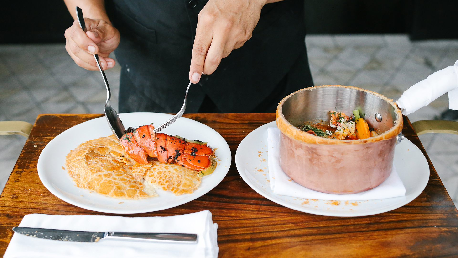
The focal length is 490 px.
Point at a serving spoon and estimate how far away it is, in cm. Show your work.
Position in the image: (108, 107)
Edges: (77, 6), (120, 137)
Size in the image = √((120 - 77)² + (137 - 6)²) = 138 px
Physical size ≈ 23.1 cm
Depth = focal length × physical size / size in the image = 490 × 23.1 / 138 = 82.0 cm
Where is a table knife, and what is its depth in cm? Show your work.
Position in the image: (101, 235)
Edges: (13, 229), (197, 238)
Size in the image = √((197 - 13)² + (238 - 229)²) = 184 px
Physical size ≈ 23.3 cm
Depth = focal length × physical size / size in the image = 490 × 23.3 / 184 = 62.0 cm
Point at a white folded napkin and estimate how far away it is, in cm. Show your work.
Position in the image: (303, 192)
Edges: (269, 167), (404, 194)
Size in the image = √((404 - 269)² + (194 - 167)²) = 138 px
Physical size ≈ 18.8 cm
Depth = focal length × physical size / size in the image = 490 × 18.8 / 138 = 66.8 cm
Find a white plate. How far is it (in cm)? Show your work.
Position in the image: (260, 181)
Edges: (236, 168), (423, 187)
Size in the image = √((423 - 236)² + (187 - 168)²) = 188 px
Physical size ≈ 26.8 cm
Depth = focal length × physical size / size in the image = 490 × 26.8 / 188 = 69.9 cm
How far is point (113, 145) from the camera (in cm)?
78.7
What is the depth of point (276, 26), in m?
1.021
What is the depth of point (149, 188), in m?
0.703
